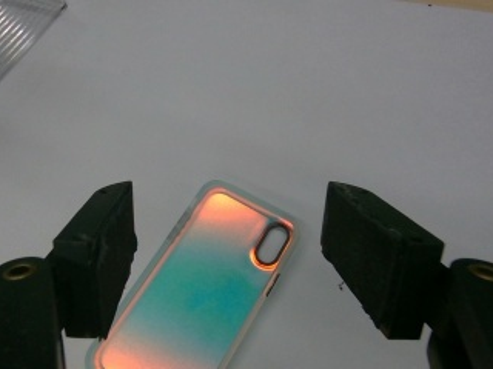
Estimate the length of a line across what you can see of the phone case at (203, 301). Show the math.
Physical size ≈ 7.6 cm
Edge pixels: (149, 264), (247, 331)
Apparent size = √((247 - 149)² + (331 - 264)²) = 119 px
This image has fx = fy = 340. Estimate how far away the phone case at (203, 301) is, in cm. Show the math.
Distance from the camera = focal length × physical size / apparent size = 340 × 7.6 / 119 = 21.7 cm
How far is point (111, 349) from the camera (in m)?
0.207
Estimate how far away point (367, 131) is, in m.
0.238
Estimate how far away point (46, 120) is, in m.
0.304
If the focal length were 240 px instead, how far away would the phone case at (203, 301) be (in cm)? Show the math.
Distance from the camera = focal length × physical size / apparent size = 240 × 7.6 / 119 = 15.3 cm
